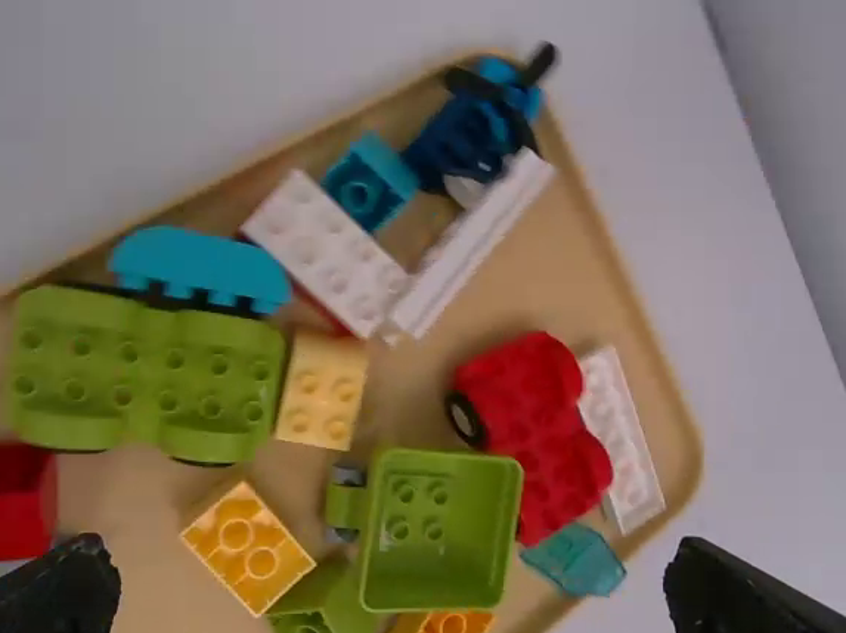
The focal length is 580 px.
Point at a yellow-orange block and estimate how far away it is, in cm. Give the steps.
Position in the image: (248, 548)
Edges: (209, 505), (286, 591)
Size in pixels = sqrt((286 - 209)^2 + (591 - 505)^2) = 115 px
Physical size: about 4.9 cm
Depth = focal length * physical size / size in pixels = 580 * 4.9 / 115 = 24.7 cm
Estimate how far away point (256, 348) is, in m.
0.23
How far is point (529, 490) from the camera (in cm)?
26.8
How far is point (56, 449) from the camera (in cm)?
22.2
